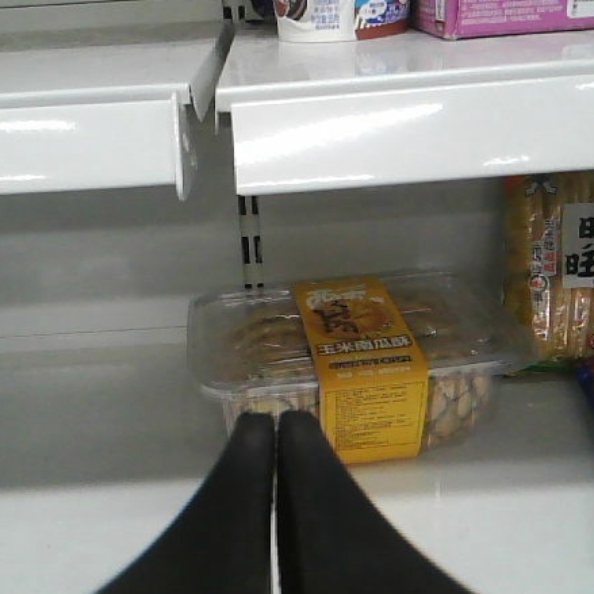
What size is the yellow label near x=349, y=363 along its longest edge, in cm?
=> 14.9
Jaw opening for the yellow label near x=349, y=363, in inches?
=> 2.9
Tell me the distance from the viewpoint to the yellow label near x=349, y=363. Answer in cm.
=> 44.2
